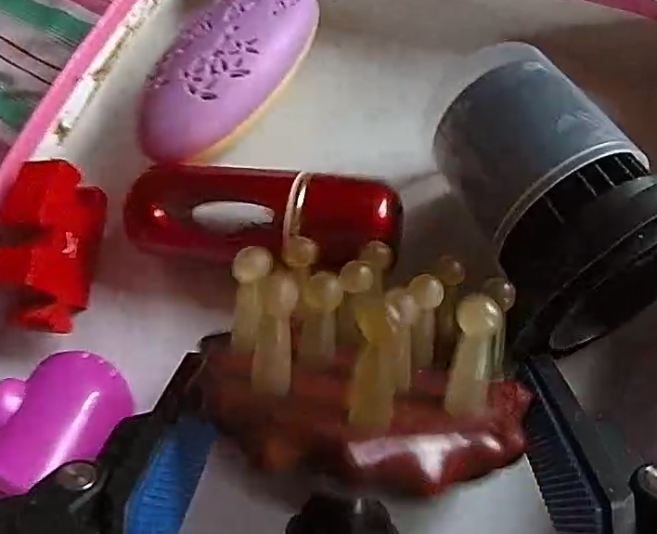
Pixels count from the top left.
### What is the depth value of pixel (x=230, y=195)?
(a) 8.2 inches
(b) 5.2 inches
(b)

### How far does the camera sit from pixel (x=421, y=127)?
(a) 1.8 inches
(b) 12.2 inches
(c) 6.4 inches
(d) 3.4 inches
(c)

### What's the distance to pixel (x=328, y=65) from the camera position?
(a) 1.6 inches
(b) 3.3 inches
(c) 0.8 inches
(d) 6.9 inches
(d)

### Using depth, how far is pixel (x=3, y=144) from pixel (x=202, y=265)?
(a) 4.0 inches
(b) 2.6 inches
(a)

